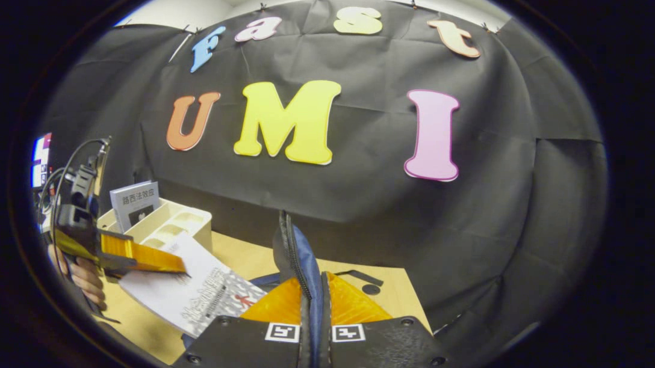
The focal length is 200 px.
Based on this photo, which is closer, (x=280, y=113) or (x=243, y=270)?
(x=243, y=270)

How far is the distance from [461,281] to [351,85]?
858 mm

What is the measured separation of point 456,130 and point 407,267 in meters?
0.53

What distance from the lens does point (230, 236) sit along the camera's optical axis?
2.272ft

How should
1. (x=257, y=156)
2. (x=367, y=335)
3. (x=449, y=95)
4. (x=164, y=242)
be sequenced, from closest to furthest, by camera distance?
1. (x=367, y=335)
2. (x=164, y=242)
3. (x=449, y=95)
4. (x=257, y=156)

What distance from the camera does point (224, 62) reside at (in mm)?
630

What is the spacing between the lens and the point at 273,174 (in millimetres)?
620

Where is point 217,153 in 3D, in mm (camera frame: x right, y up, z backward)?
(-406, 140, -653)

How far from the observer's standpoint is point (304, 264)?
4.86 inches

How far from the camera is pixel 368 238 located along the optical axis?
591 millimetres

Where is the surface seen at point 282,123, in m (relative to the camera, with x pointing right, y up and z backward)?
(-0.140, 0.224, -0.601)

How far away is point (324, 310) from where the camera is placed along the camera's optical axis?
7.8cm

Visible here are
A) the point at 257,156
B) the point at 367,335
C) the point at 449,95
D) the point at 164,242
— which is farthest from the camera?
the point at 257,156

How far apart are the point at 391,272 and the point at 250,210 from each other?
1.803 ft

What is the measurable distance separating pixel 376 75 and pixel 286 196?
0.53m

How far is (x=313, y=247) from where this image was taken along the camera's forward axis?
0.63m

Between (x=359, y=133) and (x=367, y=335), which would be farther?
(x=359, y=133)

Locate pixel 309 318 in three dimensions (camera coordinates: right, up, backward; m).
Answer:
(-0.007, -0.071, -0.072)

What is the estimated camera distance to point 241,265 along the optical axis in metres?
0.53

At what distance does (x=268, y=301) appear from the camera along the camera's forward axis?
85mm

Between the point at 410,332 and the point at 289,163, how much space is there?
1.945ft

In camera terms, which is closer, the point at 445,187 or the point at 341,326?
the point at 341,326

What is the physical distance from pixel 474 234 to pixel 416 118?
450 millimetres
